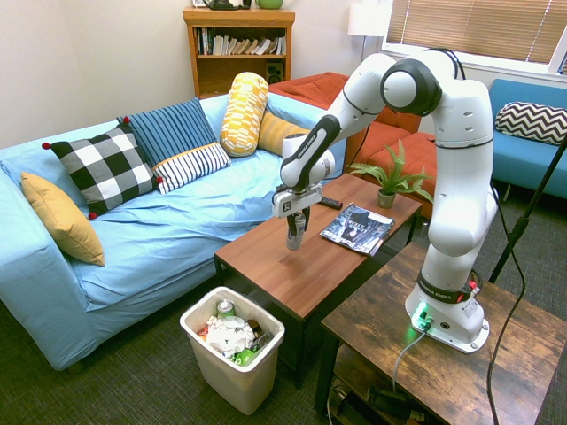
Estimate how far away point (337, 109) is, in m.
0.861
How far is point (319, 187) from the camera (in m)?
1.199
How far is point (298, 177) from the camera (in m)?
0.967
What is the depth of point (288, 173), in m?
0.978
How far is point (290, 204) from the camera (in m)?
1.147
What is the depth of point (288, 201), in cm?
114.0
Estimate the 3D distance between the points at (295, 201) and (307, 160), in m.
0.250
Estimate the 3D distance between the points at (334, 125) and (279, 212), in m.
0.368
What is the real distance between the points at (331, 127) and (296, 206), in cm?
36.7
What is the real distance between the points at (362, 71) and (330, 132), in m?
0.154
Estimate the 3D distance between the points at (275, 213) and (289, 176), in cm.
19.3
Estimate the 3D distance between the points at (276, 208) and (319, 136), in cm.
31.6
